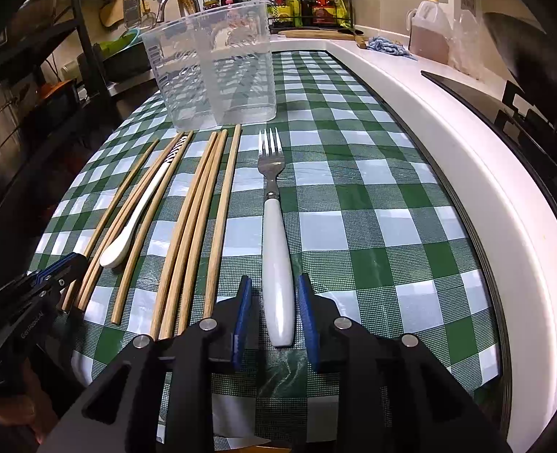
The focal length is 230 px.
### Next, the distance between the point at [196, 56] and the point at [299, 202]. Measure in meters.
0.203 m

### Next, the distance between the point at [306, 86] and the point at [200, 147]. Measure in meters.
0.223 m

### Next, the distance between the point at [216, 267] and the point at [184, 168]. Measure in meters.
0.122 m

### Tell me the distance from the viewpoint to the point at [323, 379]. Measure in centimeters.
9.4 cm

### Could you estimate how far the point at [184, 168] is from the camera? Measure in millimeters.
206 mm

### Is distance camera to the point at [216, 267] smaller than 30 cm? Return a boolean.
true

